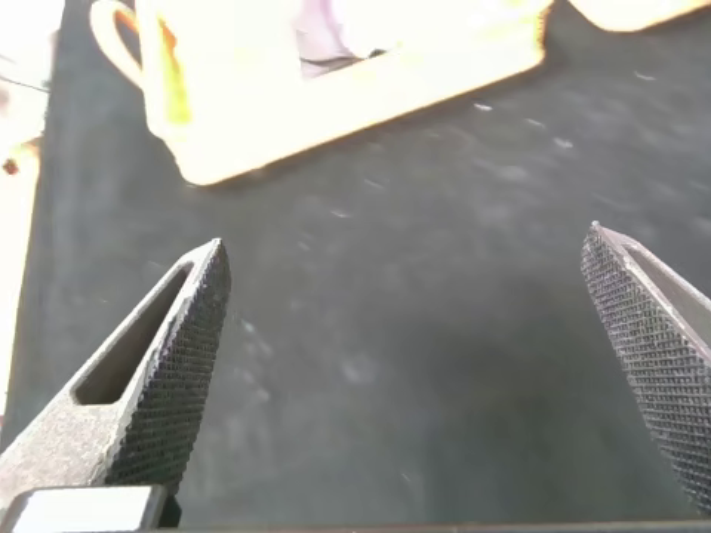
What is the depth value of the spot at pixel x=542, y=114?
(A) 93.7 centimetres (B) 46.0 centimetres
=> (B)
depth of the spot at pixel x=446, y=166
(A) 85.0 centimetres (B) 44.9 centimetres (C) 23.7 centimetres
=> (B)
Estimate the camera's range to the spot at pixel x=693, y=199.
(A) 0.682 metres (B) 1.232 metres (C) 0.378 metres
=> (C)
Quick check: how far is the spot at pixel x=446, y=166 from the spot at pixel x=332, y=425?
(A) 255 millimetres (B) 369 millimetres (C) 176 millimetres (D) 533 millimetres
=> (A)
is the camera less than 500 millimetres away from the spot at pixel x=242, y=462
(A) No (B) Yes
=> (B)
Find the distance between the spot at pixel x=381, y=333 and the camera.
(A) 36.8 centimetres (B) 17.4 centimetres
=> (A)
